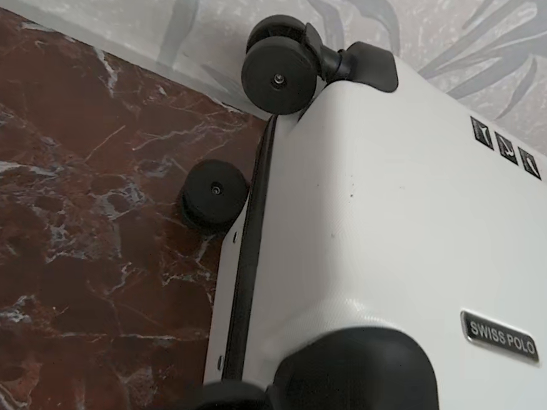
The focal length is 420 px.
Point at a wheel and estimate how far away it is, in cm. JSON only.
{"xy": [214, 189], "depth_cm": 39.6}
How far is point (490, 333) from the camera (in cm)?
22.0
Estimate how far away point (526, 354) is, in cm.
22.6
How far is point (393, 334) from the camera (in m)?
0.187
